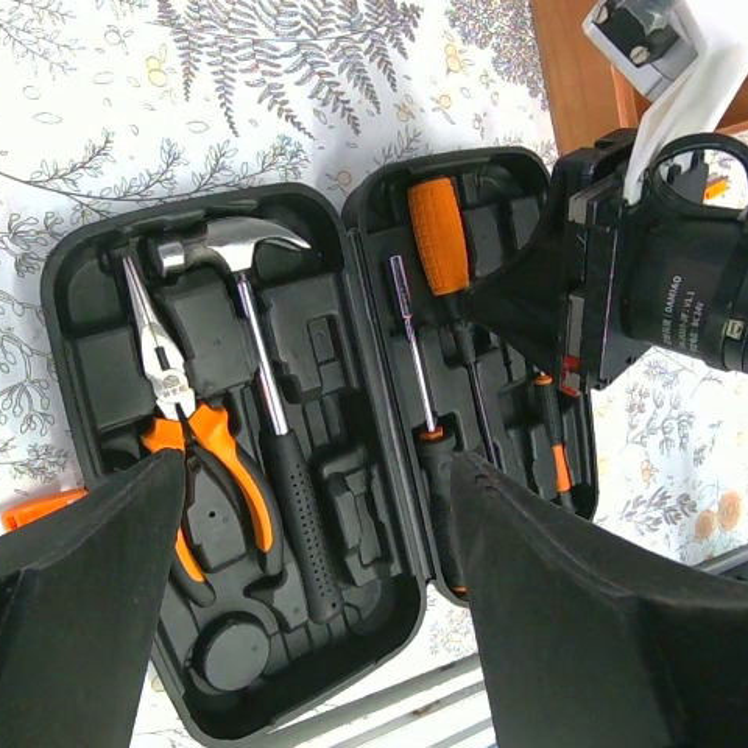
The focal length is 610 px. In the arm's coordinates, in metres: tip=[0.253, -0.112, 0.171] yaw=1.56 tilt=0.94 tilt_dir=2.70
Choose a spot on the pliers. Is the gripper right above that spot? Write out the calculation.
Pliers: at (181, 413)
Spot straight below the gripper: (168, 410)
Offset right in the image ≈ 0.006 m
Offset up in the image ≈ -0.002 m
Image right, in the arm's axes = (cos(yaw), sin(yaw)) = (cos(1.56), sin(1.56)) = (0.011, 1.000)
Image up, in the arm's axes = (-sin(yaw), cos(yaw)) = (-1.000, 0.011)
Move = offset right × image right + offset up × image up = 0.006 × (0.011, 1.000) + (-0.002) × (-1.000, 0.011) = (0.002, 0.006) m
Goal = tip + move = (0.253, -0.112) + (0.002, 0.006) = (0.255, -0.106) m
Length of the move = √(0.002² + 0.006²) = 0.006 m
Lined up (within 0.02 m)? 0.006 < 0.02, so yes
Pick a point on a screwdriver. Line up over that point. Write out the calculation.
Screwdriver: at (435, 444)
Spot straight below the gripper: (168, 410)
Offset right in the image ≈ 0.147 m
Offset up in the image ≈ -0.026 m
Image right, in the arm's axes = (cos(yaw), sin(yaw)) = (cos(1.56), sin(1.56)) = (0.011, 1.000)
Image up, in the arm's axes = (-sin(yaw), cos(yaw)) = (-1.000, 0.011)
Move = offset right × image right + offset up × image up = 0.147 × (0.011, 1.000) + (-0.026) × (-1.000, 0.011) = (0.028, 0.147) m
Goal = tip + move = (0.253, -0.112) + (0.028, 0.147) = (0.281, 0.035) m
Length of the move = √(0.028² + 0.147²) = 0.150 m
Lined up already (within 0.02 m)? 0.150 ≥ 0.02, so no
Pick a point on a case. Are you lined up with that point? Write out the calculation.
Case: at (243, 663)
Spot straight below the gripper: (168, 410)
Offset right in the image ≈ 0.036 m
Offset up in the image ≈ -0.126 m
Image right, in the arm's axes = (cos(yaw), sin(yaw)) = (cos(1.56), sin(1.56)) = (0.011, 1.000)
Image up, in the arm's axes = (-sin(yaw), cos(yaw)) = (-1.000, 0.011)
Move = offset right × image right + offset up × image up = 0.036 × (0.011, 1.000) + (-0.126) × (-1.000, 0.011) = (0.126, 0.035) m
Goal = tip + move = (0.253, -0.112) + (0.126, 0.035) = (0.379, -0.077) m
Length of the move = √(0.126² + 0.035²) = 0.131 m
Lined up (within 0.02 m)? 0.131 ≥ 0.02, so no
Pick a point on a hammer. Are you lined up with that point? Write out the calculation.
Hammer: at (226, 245)
Spot straight below the gripper: (168, 410)
Offset right in the image ≈ 0.027 m
Offset up in the image ≈ 0.073 m
Image right, in the arm's axes = (cos(yaw), sin(yaw)) = (cos(1.56), sin(1.56)) = (0.011, 1.000)
Image up, in the arm's axes = (-sin(yaw), cos(yaw)) = (-1.000, 0.011)
Move = offset right × image right + offset up × image up = 0.027 × (0.011, 1.000) + 0.073 × (-1.000, 0.011) = (-0.073, 0.028) m
Goal = tip + move = (0.253, -0.112) + (-0.073, 0.028) = (0.180, -0.084) m
Length of the move = √((-0.073)² + 0.028²) = 0.078 m
Lined up (within 0.02 m)? 0.078 ≥ 0.02, so no
